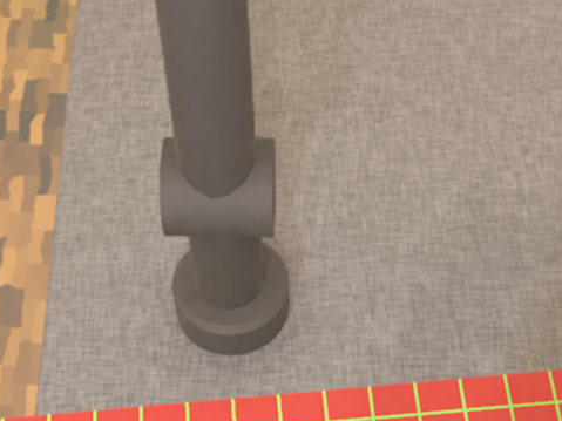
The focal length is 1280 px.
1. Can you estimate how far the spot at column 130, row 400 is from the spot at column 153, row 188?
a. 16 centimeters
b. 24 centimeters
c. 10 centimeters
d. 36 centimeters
a. 16 centimeters
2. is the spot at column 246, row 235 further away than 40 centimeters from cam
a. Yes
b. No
a. Yes
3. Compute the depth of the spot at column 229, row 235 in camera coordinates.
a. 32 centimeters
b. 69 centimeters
b. 69 centimeters
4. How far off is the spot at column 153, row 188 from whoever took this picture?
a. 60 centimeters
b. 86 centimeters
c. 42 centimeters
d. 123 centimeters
b. 86 centimeters
